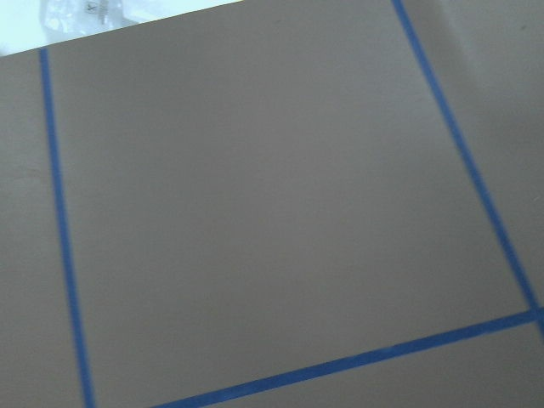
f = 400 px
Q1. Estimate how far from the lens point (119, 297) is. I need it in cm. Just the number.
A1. 37.2

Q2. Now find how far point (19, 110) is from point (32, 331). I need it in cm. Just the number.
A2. 23.7

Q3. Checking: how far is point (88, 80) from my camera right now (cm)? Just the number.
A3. 43.5

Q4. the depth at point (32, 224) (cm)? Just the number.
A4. 39.8

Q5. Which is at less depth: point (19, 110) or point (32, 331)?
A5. point (32, 331)

